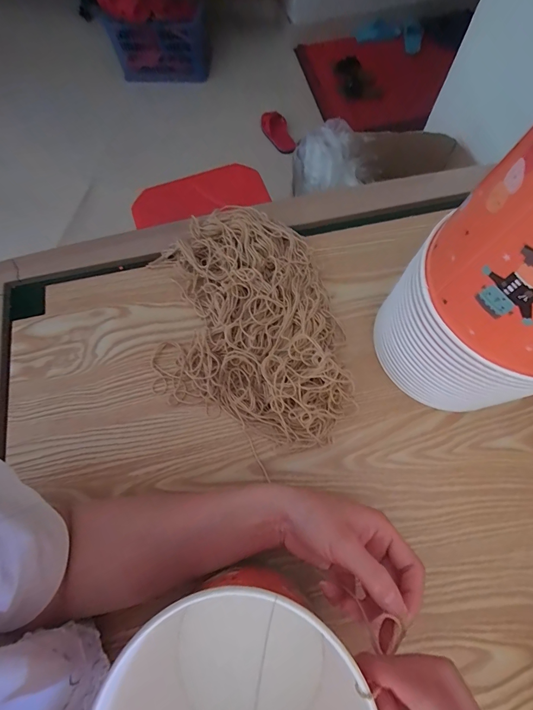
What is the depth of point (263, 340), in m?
0.343
